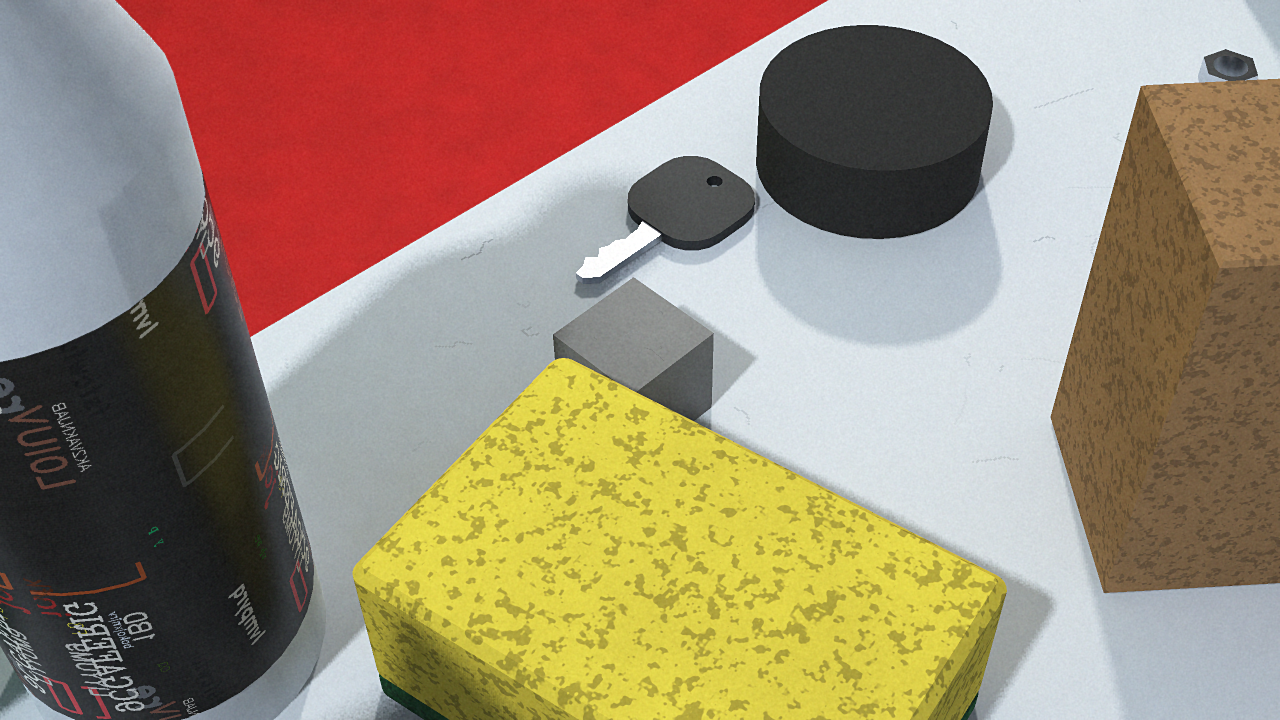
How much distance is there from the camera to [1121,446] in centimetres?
29.9

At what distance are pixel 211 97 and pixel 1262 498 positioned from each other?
4.649ft

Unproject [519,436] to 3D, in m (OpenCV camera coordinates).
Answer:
(-0.022, 0.014, 0.293)

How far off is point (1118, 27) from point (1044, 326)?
0.397ft

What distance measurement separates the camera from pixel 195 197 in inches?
8.96

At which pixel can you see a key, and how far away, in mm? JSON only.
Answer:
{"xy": [677, 213], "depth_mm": 388}

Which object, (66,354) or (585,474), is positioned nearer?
(66,354)

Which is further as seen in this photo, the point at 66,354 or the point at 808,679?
the point at 808,679

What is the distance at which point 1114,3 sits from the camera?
0.449 metres

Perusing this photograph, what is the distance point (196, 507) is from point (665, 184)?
0.177 meters

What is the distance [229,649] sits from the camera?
0.909 ft

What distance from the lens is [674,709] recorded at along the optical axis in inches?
10.00

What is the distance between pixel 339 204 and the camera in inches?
57.59

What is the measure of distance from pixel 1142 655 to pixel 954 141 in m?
0.131

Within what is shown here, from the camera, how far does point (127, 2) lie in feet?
5.522

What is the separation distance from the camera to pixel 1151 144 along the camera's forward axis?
27.5cm

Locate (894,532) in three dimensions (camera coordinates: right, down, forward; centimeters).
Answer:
(4.4, 3.0, 27.7)

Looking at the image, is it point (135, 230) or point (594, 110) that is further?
point (594, 110)
